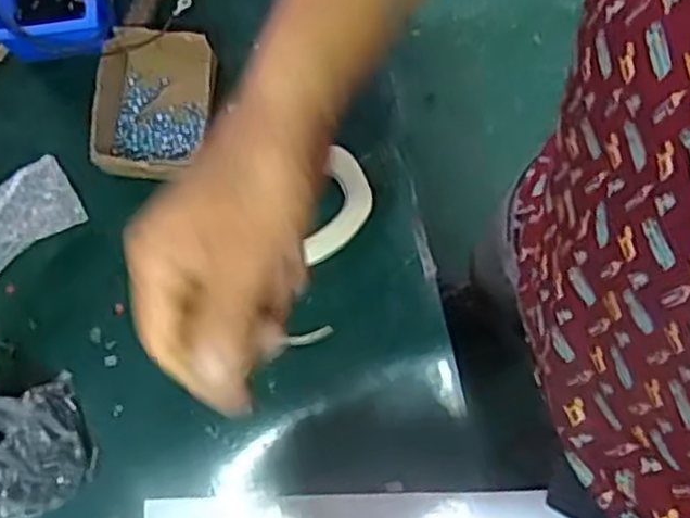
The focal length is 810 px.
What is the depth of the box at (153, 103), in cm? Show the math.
Edges: (153, 29), (153, 180)
Real span ≈ 14.7 cm
Span in pixels = 180 - 29 = 151 px
Depth = focal length * real span / span in pixels = 810 * 14.7 / 151 = 78.9 cm
